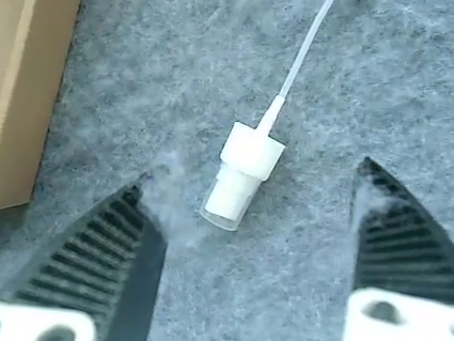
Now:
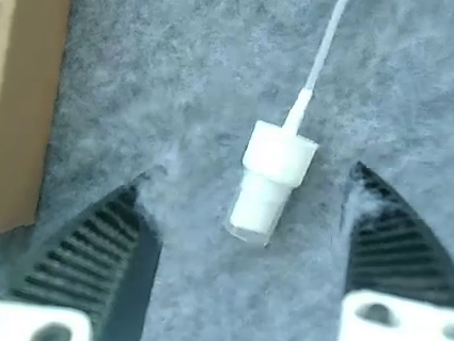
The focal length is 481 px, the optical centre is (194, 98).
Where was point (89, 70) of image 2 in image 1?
[91, 63]
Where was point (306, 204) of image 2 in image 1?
[270, 197]
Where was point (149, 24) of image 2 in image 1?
[148, 26]
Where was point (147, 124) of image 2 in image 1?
[139, 117]
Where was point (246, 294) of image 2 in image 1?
[212, 274]
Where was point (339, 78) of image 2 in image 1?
[309, 87]
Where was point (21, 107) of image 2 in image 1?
[29, 91]
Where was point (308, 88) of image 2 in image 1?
[281, 95]
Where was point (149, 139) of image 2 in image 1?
[139, 131]
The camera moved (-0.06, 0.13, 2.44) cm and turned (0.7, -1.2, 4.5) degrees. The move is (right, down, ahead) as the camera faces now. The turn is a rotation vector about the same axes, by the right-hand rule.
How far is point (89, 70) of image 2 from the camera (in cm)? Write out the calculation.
Same point in image 1: (91, 63)
Lens distortion: small
Without the rotation = (91, 63) rotated by (-0.7, 1.2, -4.5) degrees = (99, 77)
Shift in x = 99 − 89 = 10 px
Pixels from centre = 99 − 194 = -95 px
Depth = (focal length × move right − pixels from centre × move ahead) / shift = (481 × (-0.06) − (-95) × 2.44) / 10 = (-28.86 − (-231.8)) / 10 = 202.94 / 10 = 20.3 cm
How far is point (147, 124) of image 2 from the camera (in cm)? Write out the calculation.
Same point in image 1: (139, 117)
Lens distortion: small
Without the rotation = (139, 117) rotated by (-0.7, 1.2, -4.5) degrees = (151, 127)
Shift in x = 151 − 147 = 4 px, too small to triangulate
Depth ≈ 19.8 cm
